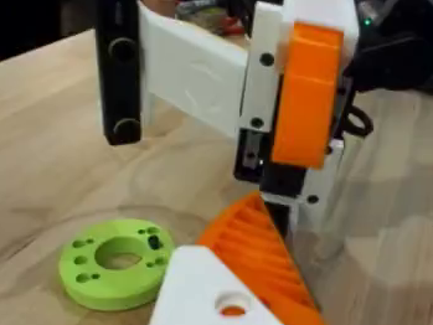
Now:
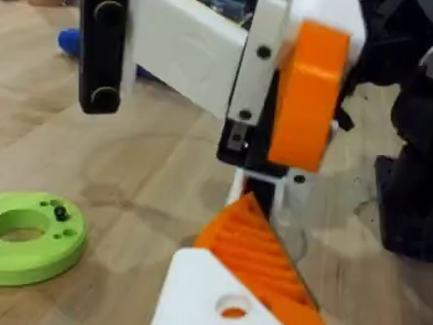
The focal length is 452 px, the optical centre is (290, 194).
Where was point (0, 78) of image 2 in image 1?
hidden
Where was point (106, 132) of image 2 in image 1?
[205, 154]
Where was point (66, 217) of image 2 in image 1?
[158, 246]
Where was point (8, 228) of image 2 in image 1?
[111, 254]
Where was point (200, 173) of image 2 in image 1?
hidden
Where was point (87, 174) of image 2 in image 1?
[184, 198]
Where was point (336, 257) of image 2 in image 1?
[430, 292]
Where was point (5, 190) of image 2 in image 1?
[113, 215]
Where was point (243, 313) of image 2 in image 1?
on the gripper
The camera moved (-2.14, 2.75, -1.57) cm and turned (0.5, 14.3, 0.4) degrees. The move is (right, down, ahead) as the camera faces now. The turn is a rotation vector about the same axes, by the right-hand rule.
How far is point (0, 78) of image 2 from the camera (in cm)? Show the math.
Match in image 1: hidden, so can't triangulate
Depth ~ 53.1 cm
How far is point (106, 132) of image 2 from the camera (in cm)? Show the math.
Match in image 1: (205, 154)
Lens distortion: small
With the camera's turn undone = (205, 154) rotated by (-0.5, -14.3, -0.4) degrees = (80, 156)
Shift in x = 80 - 106 = -26 px
Pixels from centre = 80 - 290 = -210 px
Depth = (focal length * move right - pixels from centre * move ahead) / shift = (452 * (-2.14) - (-210) * (-1.57)) / (-26) = (-967.28 - 329.7) / (-26) = -1296.98 / (-26) = 49.9 cm
